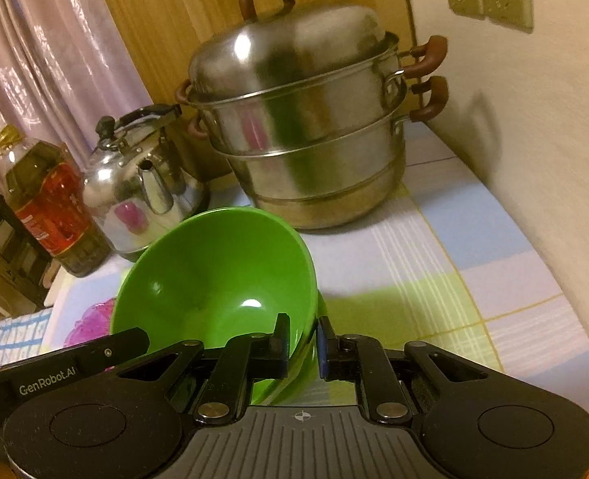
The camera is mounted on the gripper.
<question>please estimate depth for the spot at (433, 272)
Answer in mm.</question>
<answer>The depth is 328 millimetres.</answer>
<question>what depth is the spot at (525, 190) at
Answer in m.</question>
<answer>Roughly 0.305 metres.</answer>
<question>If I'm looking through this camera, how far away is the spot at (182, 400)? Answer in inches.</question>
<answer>It's roughly 2.6 inches from the lens.</answer>
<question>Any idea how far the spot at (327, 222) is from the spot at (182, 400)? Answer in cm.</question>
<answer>Estimated: 34.0 centimetres.</answer>
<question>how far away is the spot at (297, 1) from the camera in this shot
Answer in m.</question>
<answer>0.395 metres.</answer>
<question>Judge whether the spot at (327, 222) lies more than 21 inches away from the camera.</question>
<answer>No</answer>
